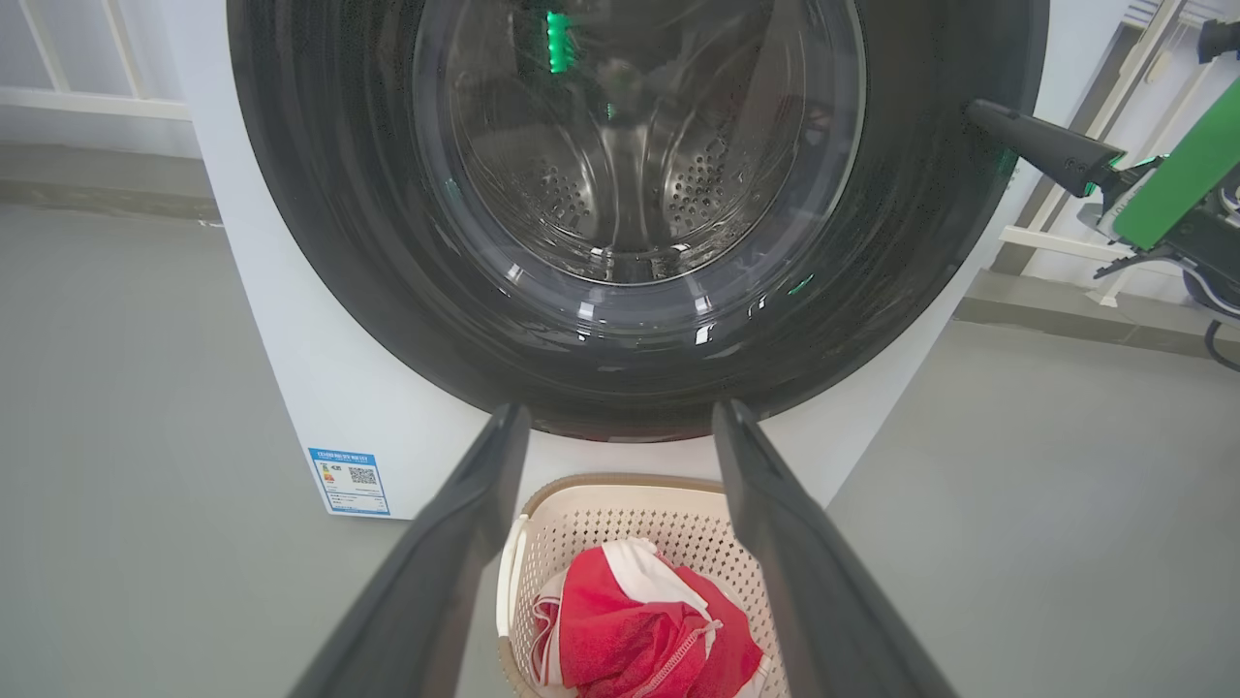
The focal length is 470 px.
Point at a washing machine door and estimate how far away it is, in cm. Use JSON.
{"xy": [320, 243], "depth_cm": 33.3}
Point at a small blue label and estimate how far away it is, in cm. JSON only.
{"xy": [349, 480], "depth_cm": 54.0}
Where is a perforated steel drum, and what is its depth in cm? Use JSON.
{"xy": [630, 184], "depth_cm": 38.8}
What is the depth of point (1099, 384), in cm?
125.3
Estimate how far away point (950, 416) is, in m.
1.011
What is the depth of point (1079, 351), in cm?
140.0
